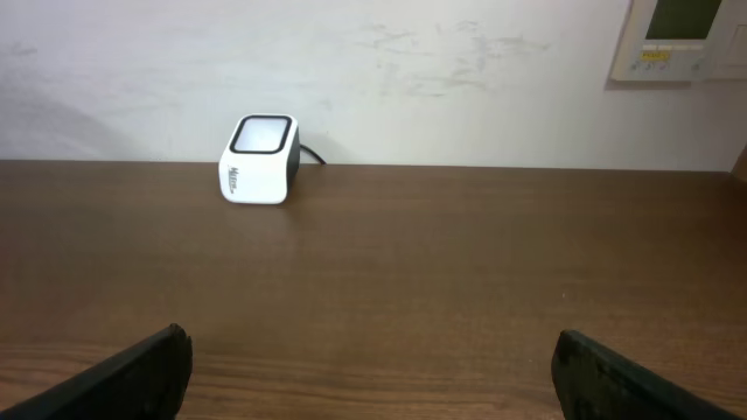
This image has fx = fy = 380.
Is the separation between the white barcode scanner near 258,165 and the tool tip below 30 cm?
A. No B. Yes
A. No

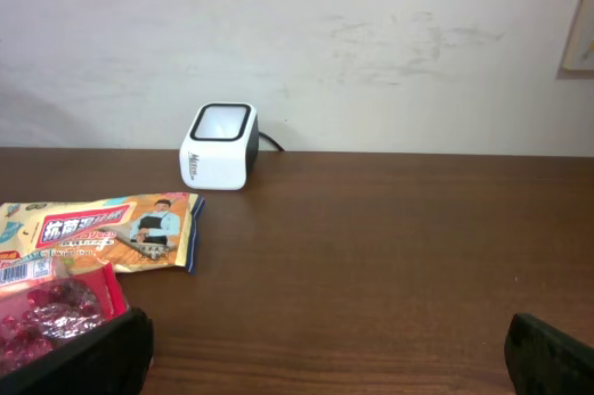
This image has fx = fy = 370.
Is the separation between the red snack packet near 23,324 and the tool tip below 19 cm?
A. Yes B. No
B. No

